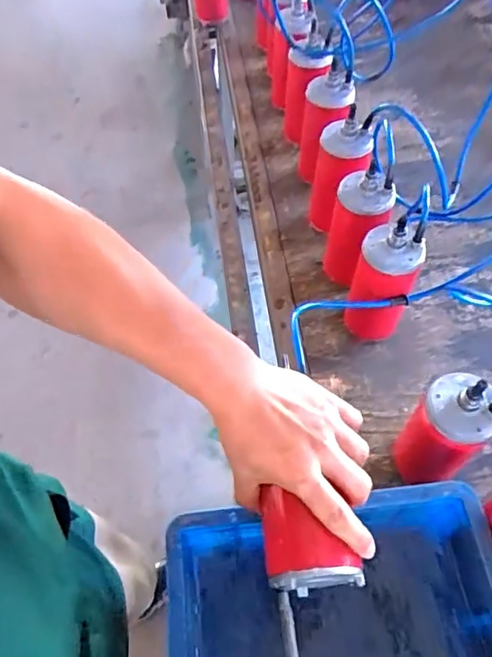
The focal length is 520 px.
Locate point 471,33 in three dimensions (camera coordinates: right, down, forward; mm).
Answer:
(549, -717, 1265)

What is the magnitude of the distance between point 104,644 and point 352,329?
0.486m

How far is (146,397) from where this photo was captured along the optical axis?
149.0cm

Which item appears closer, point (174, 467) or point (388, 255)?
point (388, 255)

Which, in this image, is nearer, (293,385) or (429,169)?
(293,385)

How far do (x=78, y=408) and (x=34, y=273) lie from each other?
118.4 centimetres

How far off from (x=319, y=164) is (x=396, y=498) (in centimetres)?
48.8

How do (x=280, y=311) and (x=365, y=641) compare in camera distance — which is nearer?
(x=365, y=641)

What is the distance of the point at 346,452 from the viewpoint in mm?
435

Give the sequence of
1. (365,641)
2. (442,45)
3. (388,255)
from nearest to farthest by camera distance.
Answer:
1. (365,641)
2. (388,255)
3. (442,45)

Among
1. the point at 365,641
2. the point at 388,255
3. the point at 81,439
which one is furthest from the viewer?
the point at 81,439

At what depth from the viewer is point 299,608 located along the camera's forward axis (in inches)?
19.33

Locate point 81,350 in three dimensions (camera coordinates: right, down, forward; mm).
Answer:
(-486, 64, 1533)

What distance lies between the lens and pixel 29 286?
0.388 m

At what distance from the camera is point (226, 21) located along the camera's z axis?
1170mm

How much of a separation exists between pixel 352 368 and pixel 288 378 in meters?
0.315

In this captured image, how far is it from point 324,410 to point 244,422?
0.229ft

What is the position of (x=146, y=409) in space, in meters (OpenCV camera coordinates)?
(-0.284, 0.232, 1.486)

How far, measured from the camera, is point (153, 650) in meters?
1.255

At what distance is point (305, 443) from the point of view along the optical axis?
40.6 cm

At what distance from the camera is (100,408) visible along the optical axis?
4.891 ft

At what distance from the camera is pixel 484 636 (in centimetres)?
48.2

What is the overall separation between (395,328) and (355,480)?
0.370m
